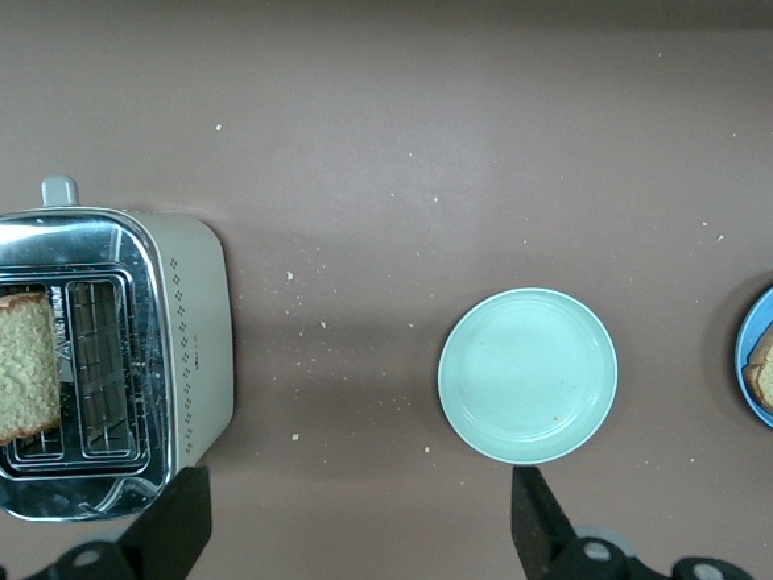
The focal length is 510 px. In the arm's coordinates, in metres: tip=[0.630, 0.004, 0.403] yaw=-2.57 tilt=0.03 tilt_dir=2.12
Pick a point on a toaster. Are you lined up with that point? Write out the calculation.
Toaster: pixel (131, 281)
Going straight down, the gripper lands at: (386, 296)
Gap right in the picture ≈ -0.188 m
Gap up in the picture ≈ 0.042 m
Picture right, in the arm's axes = (cos(yaw), sin(yaw)) = (cos(-2.57), sin(-2.57)) = (-0.841, -0.541)
Picture up, in the arm's axes = (-sin(yaw), cos(yaw)) = (0.541, -0.841)
Move = gap right × picture right + gap up × picture up = -0.188 × (-0.841, -0.541) + 0.042 × (0.541, -0.841) = (0.181, 0.066) m
Goal = tip + move = (0.630, 0.004) + (0.181, 0.066) = (0.811, 0.070) m
Length of the move = √(0.181² + 0.066²) = 0.193 m
Lined up (within 0.02 m)? 0.193 ≥ 0.02, so no
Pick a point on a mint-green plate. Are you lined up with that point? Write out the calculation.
Mint-green plate: pixel (526, 371)
Going straight down, the gripper lands at: (386, 296)
Gap right in the picture ≈ 0.157 m
Gap up in the picture ≈ -0.088 m
Picture right, in the arm's axes = (cos(yaw), sin(yaw)) = (cos(-2.57), sin(-2.57)) = (-0.841, -0.541)
Picture up, in the arm's axes = (-sin(yaw), cos(yaw)) = (0.541, -0.841)
Move = gap right × picture right + gap up × picture up = 0.157 × (-0.841, -0.541) + (-0.088) × (0.541, -0.841) = (-0.180, -0.011) m
Goal = tip + move = (0.630, 0.004) + (-0.180, -0.011) = (0.450, -0.007) m
Length of the move = √((-0.180)² + (-0.011)²) = 0.180 m
Lined up (within 0.02 m)? 0.180 ≥ 0.02, so no
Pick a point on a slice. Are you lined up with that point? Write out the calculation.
Slice: pixel (13, 380)
Going straight down, the gripper lands at: (386, 296)
Gap right in the picture ≈ -0.271 m
Gap up in the picture ≈ -0.027 m
Picture right, in the arm's axes = (cos(yaw), sin(yaw)) = (cos(-2.57), sin(-2.57)) = (-0.841, -0.541)
Picture up, in the arm's axes = (-sin(yaw), cos(yaw)) = (0.541, -0.841)
Move = gap right × picture right + gap up × picture up = -0.271 × (-0.841, -0.541) + (-0.027) × (0.541, -0.841) = (0.213, 0.169) m
Goal = tip + move = (0.630, 0.004) + (0.213, 0.169) = (0.843, 0.173) m
Length of the move = √(0.213² + 0.169²) = 0.272 m
Lined up (within 0.02 m)? 0.272 ≥ 0.02, so no
